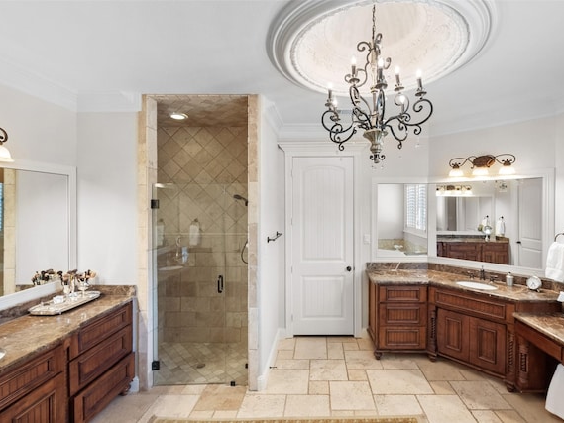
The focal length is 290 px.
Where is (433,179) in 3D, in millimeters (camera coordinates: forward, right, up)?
(3457, 1775, 373)

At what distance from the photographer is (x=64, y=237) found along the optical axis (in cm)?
238

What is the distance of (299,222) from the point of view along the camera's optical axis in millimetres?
3591

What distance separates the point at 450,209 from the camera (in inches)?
132

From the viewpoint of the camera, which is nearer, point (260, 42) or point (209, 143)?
point (260, 42)

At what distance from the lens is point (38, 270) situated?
7.19ft

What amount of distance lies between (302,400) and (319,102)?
8.61ft

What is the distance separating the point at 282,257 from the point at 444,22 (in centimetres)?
267

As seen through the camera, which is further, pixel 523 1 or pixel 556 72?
pixel 556 72

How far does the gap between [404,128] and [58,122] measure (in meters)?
2.65

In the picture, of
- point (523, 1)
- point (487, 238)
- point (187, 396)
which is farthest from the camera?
point (487, 238)

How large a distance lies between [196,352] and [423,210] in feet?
9.87

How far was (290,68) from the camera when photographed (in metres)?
2.00

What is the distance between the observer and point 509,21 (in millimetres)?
1583

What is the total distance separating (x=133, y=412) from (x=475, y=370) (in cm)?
309

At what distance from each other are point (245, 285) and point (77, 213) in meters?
1.63

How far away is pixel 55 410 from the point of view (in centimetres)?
168

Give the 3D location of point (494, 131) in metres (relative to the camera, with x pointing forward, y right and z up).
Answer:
(3.11, 2.22, 0.84)

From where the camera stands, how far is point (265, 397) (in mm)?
2418

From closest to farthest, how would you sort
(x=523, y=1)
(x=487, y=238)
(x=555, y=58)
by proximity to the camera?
(x=523, y=1), (x=555, y=58), (x=487, y=238)

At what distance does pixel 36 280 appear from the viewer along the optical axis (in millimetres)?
2159

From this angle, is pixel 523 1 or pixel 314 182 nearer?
pixel 523 1

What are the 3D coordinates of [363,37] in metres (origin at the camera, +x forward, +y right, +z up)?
(2.08, 0.58, 1.25)
